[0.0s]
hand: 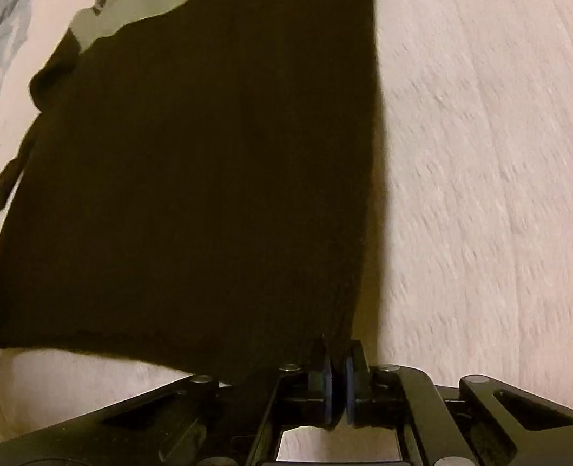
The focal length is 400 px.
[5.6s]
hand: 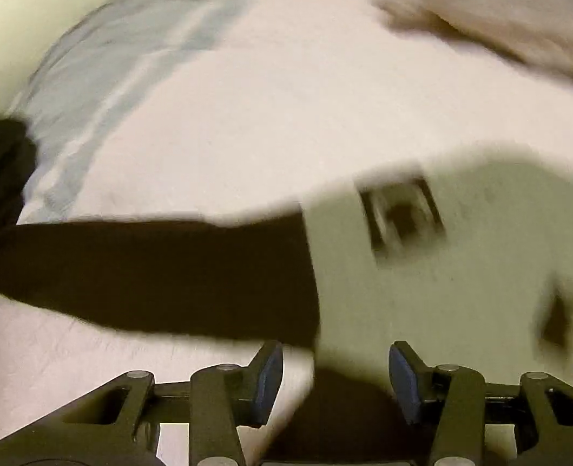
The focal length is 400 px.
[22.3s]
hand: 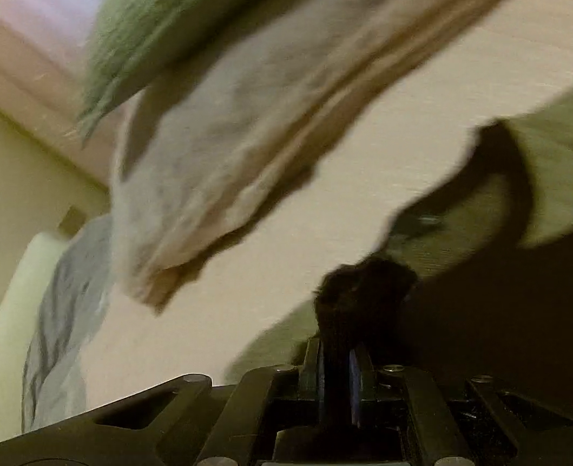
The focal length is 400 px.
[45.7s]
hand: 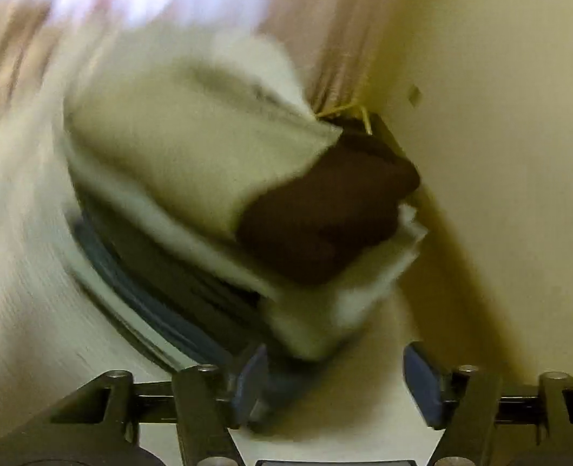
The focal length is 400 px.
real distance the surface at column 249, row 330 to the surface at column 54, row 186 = 48.2 centimetres
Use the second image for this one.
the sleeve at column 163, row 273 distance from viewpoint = 27.5 centimetres
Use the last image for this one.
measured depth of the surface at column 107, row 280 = 40.3 centimetres
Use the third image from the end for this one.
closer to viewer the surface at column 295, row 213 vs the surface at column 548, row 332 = The surface at column 548, row 332
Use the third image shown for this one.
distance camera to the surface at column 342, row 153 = 33.6 centimetres
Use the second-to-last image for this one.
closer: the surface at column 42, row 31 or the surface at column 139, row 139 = The surface at column 139, row 139
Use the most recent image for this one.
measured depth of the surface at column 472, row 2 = 125.4 centimetres
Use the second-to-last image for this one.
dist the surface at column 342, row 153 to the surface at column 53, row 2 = 150.5 centimetres
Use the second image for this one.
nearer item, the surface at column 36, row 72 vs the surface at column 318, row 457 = The surface at column 318, row 457
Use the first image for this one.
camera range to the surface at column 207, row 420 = 7.3 centimetres
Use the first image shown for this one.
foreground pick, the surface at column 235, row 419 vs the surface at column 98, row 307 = The surface at column 235, row 419
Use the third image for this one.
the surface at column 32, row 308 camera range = 89.4 centimetres
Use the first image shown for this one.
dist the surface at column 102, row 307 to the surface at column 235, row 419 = 17.2 centimetres
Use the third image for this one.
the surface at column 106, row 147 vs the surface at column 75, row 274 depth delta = 66.2 centimetres
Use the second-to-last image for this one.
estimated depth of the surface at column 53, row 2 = 117.0 centimetres
